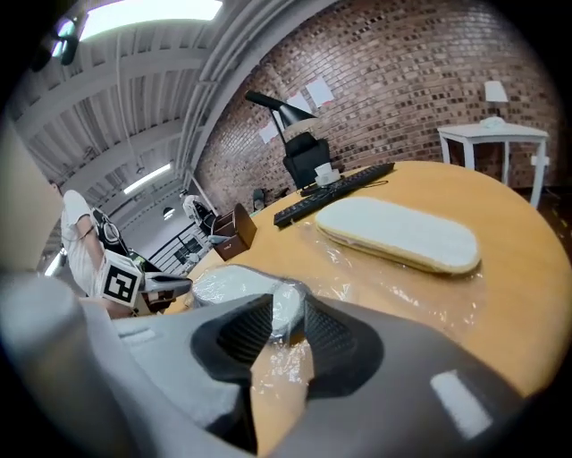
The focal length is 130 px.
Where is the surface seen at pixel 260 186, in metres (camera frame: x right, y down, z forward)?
(-0.516, -0.814, 2.495)

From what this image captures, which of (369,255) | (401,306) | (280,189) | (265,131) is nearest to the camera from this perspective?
(401,306)

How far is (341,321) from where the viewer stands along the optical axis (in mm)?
65

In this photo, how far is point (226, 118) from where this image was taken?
1886mm

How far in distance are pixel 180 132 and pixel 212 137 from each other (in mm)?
667

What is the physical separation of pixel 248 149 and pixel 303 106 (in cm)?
121.8

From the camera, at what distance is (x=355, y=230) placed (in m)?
0.18

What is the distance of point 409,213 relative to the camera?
5.78 inches

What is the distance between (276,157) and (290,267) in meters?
2.04

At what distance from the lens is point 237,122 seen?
1848 millimetres

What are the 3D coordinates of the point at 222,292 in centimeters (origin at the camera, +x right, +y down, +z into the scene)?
(-10.5, 10.1, 19.3)

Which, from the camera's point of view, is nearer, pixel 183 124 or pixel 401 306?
pixel 401 306

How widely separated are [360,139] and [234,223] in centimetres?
153.5

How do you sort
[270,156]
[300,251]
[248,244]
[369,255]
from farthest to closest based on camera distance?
[270,156] > [248,244] > [300,251] > [369,255]

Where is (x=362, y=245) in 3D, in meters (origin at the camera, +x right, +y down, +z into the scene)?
(0.102, 0.023, 0.170)

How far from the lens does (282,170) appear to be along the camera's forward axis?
1.99 m

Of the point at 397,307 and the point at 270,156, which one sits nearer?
the point at 397,307

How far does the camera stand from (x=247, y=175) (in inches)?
98.98

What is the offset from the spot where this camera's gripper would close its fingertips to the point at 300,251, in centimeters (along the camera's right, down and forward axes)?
(3.3, -0.9, 15.2)

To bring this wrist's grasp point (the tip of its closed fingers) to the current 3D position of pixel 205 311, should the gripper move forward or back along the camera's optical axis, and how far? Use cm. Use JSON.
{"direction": "back", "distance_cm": 3.7}

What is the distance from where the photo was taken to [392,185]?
292mm

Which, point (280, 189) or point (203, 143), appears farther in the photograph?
point (203, 143)

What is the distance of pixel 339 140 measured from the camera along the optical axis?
4.281ft

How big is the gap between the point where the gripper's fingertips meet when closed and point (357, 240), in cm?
12.5

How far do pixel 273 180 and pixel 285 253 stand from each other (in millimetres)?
2138

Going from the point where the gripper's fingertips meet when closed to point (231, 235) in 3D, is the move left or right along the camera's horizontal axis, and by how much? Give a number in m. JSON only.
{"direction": "left", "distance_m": 0.168}

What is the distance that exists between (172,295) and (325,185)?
60.4 cm
